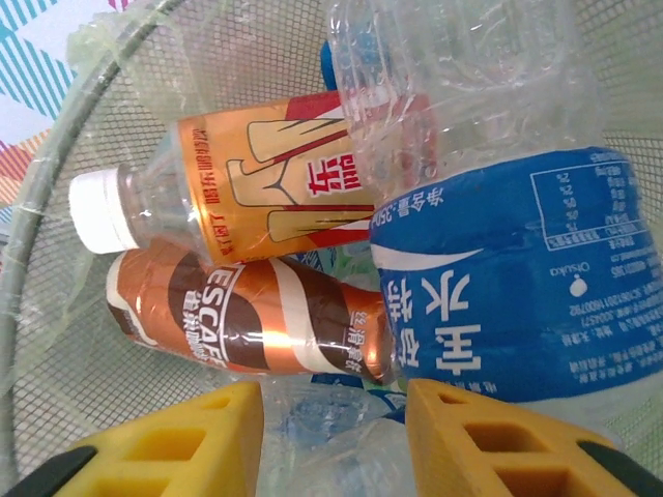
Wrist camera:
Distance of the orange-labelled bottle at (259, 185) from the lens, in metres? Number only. 0.137
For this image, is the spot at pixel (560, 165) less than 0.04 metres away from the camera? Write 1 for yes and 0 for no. 0
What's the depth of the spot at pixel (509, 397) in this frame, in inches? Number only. 3.2
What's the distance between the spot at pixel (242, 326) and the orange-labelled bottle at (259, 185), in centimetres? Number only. 5.6
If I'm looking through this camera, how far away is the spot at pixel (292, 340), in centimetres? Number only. 15.3
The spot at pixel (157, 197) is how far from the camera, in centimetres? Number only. 14.1
